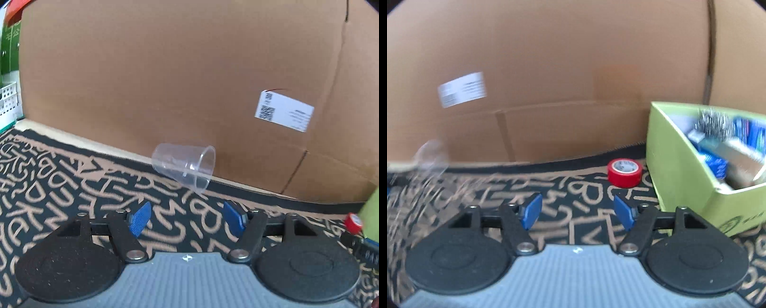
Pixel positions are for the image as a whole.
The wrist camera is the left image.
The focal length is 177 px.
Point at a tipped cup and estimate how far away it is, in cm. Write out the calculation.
Pixel: (186, 167)
Edges: (182, 184), (184, 145)
Apparent size = sqrt((184 - 182)**2 + (184 - 145)**2) = 39 px
Physical size ~ 5.4 cm
Depth = focal length * physical size / apparent size = 177 * 5.4 / 39 = 24.5 cm
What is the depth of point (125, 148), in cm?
27.0
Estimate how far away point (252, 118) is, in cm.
21.1
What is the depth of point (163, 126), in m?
0.239
